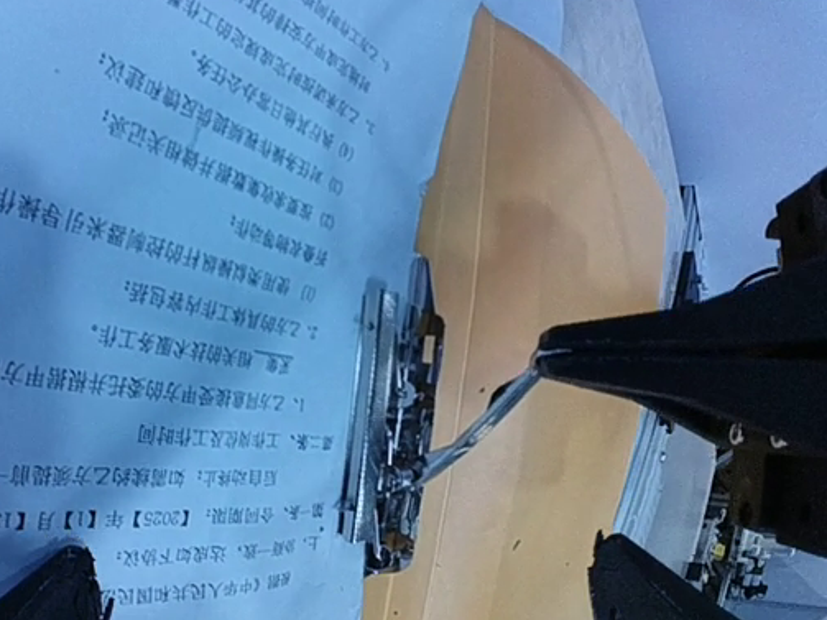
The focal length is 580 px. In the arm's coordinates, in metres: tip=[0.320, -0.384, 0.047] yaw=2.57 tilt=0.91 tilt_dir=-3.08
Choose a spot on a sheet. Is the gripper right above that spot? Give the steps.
Sheet: pixel (124, 135)
Spot straight below the gripper: (228, 531)
Offset right in the image ≈ -0.025 m
Offset up in the image ≈ 0.080 m
Image right, in the arm's axes = (cos(yaw), sin(yaw)) = (cos(2.57), sin(2.57)) = (-0.841, 0.541)
Image up, in the arm's axes = (-sin(yaw), cos(yaw)) = (-0.541, -0.841)
Move = offset right * image right + offset up * image up = -0.025 * (-0.841, 0.541) + 0.080 * (-0.541, -0.841) = (-0.022, -0.081) m
Target = tip + move = (0.320, -0.384) + (-0.022, -0.081) = (0.298, -0.465) m
Length of the move = sqrt((-0.022)^2 + (-0.081)^2) = 0.084 m
Lined up (within 0.02 m)? 0.084 >= 0.02, so no
